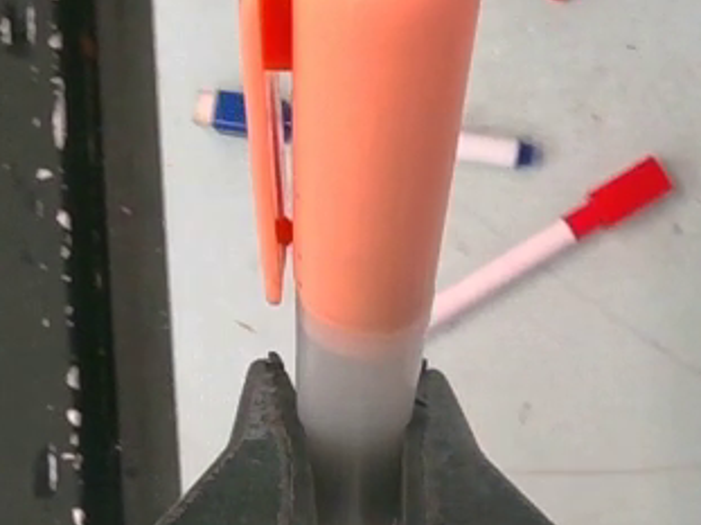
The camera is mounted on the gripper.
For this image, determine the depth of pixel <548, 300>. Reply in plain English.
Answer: Along the camera's viewing axis, pixel <548, 300> is 31.1cm out.
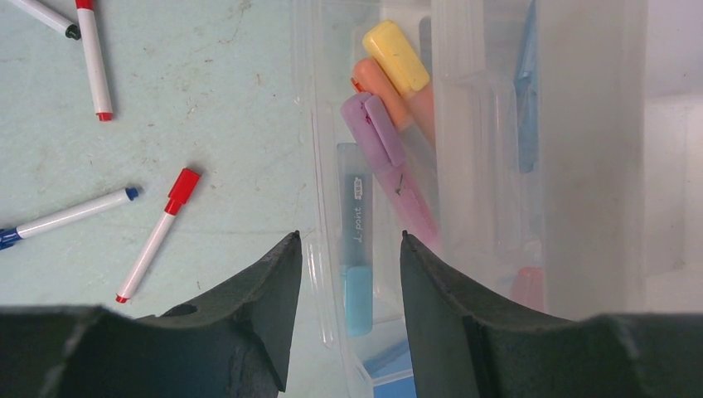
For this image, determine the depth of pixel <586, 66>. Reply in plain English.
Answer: Along the camera's viewing axis, pixel <586, 66> is 10.0cm out.
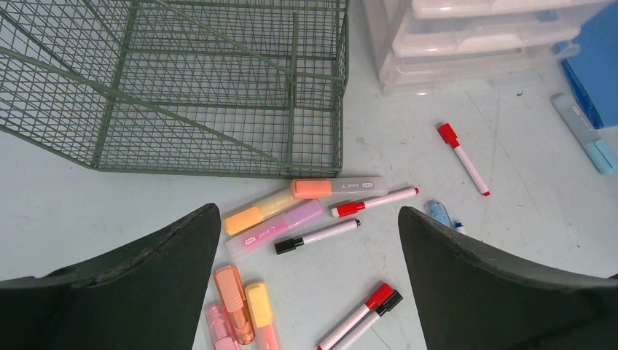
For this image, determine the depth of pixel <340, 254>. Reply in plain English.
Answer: Along the camera's viewing axis, pixel <340, 254> is 37.1cm out.
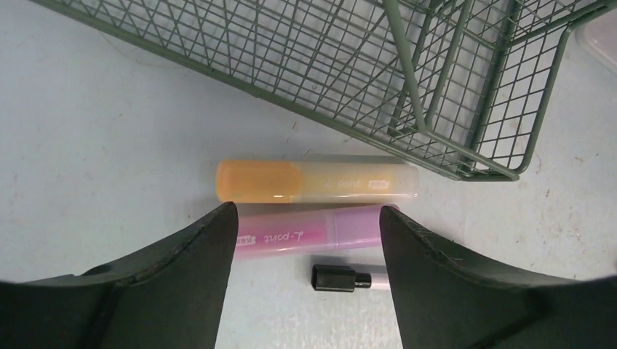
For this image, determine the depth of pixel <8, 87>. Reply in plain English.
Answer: Along the camera's viewing axis, pixel <8, 87> is 16.2cm out.
